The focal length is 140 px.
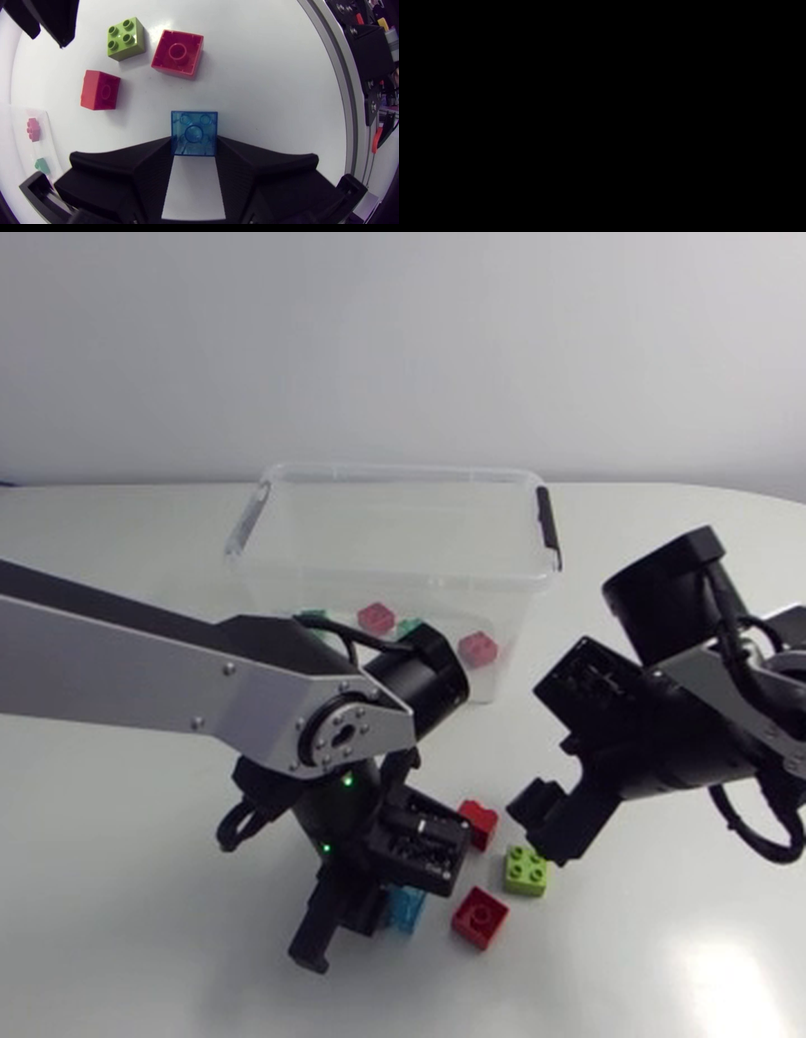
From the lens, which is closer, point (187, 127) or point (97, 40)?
point (187, 127)

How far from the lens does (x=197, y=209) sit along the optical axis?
0.11m

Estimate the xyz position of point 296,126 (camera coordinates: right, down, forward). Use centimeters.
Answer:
(9.9, 2.4, 10.9)

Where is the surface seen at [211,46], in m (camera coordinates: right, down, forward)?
(0.016, -0.048, 0.117)

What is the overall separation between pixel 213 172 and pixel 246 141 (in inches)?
1.59

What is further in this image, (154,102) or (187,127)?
(154,102)

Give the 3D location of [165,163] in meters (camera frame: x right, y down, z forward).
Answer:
(-0.017, 0.038, 0.080)

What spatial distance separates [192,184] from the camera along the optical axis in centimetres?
11.5

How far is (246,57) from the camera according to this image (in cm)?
11.4

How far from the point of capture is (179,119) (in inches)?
3.82

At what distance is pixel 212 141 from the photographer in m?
0.10

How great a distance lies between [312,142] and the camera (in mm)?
107

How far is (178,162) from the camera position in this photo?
116 mm

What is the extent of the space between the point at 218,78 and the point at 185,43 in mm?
39

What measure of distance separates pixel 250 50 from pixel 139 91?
10.7 centimetres

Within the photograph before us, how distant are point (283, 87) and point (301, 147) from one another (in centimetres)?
6.6

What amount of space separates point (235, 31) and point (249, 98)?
0.207 ft

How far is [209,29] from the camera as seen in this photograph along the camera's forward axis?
0.12 meters

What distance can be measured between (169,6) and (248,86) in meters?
0.11

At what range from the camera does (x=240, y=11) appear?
0.378 ft
